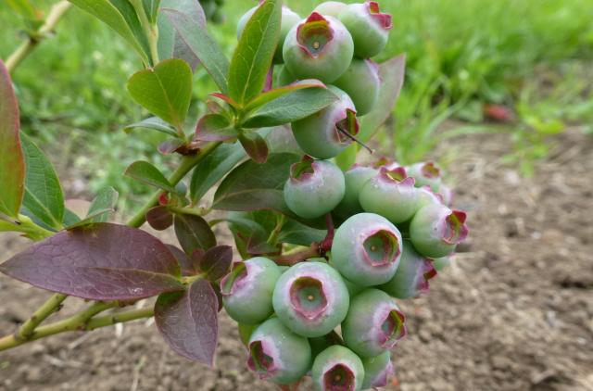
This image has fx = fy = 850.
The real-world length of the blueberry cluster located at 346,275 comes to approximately 47 millimeters.
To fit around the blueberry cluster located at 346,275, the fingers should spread 31 millimeters.
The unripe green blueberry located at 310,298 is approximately 13 millimeters in width.
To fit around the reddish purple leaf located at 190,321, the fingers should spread 11 millimeters.
